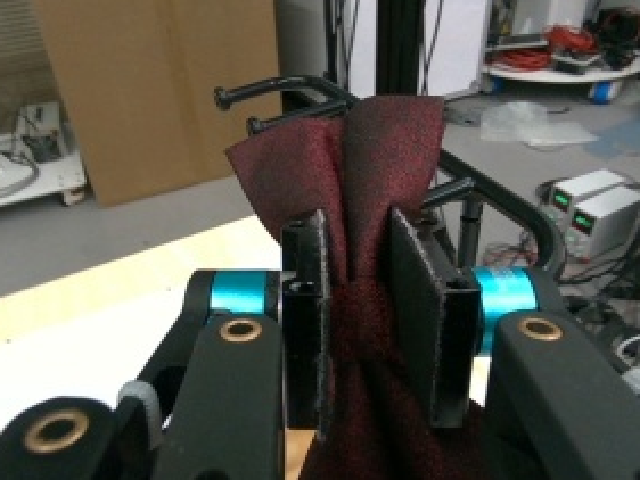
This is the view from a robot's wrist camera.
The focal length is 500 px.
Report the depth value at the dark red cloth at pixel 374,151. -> 0.12 metres
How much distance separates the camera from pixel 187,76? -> 1.70 metres
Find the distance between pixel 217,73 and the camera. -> 1.75 metres
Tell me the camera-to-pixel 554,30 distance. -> 2.50 metres
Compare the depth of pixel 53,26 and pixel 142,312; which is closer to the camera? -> pixel 142,312
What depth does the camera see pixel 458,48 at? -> 2.18 metres
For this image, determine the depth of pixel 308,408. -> 0.08 metres
